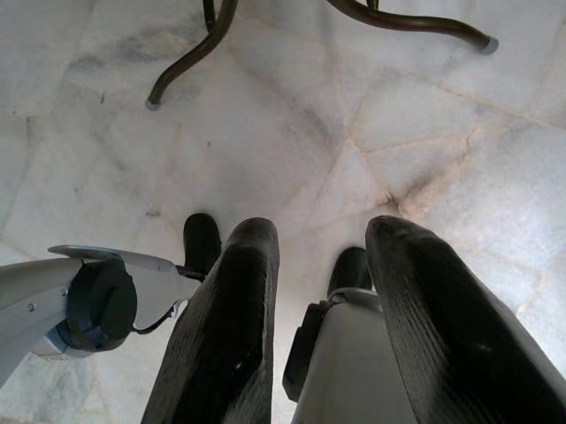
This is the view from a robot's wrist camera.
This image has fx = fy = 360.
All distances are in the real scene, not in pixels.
Straight-line distance, point 219,79 to point 103,193? About 34.5 centimeters
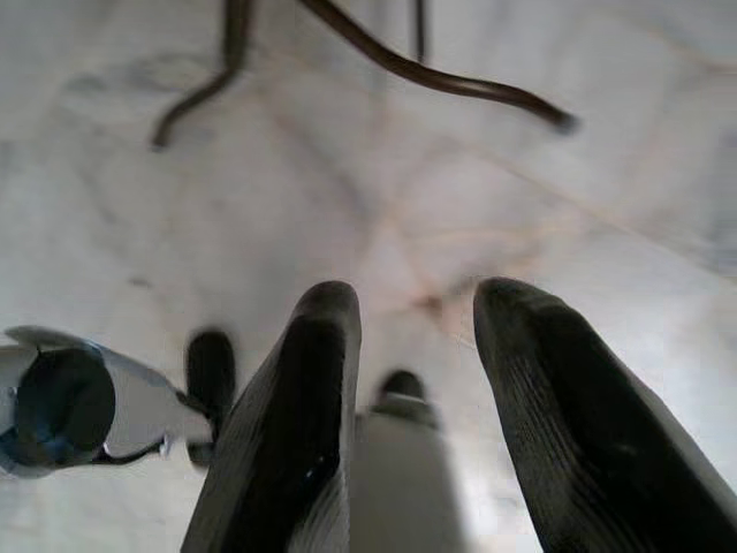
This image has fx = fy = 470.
Straight-line distance, point 137,269 to point 389,368? About 45.4 centimeters
